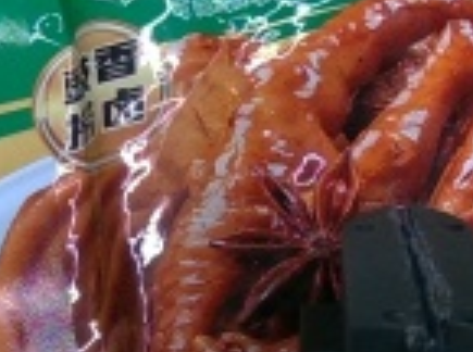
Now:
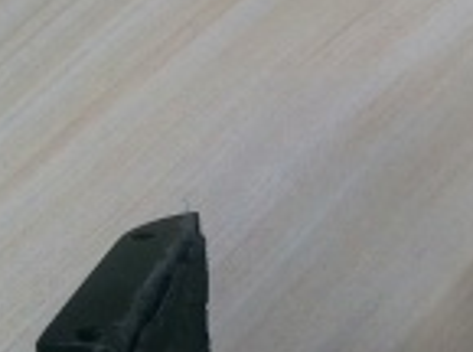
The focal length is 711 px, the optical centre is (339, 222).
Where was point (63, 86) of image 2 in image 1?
out of view
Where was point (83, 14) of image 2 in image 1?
out of view
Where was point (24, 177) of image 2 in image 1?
out of view
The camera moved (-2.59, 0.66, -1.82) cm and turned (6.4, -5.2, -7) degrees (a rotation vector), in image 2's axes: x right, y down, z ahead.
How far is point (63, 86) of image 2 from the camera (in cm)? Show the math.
In image 1: out of view, so can't triangulate
Depth by eye ≈ 16.1 cm
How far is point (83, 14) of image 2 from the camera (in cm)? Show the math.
In image 1: out of view, so can't triangulate
Depth by eye ≈ 16.9 cm
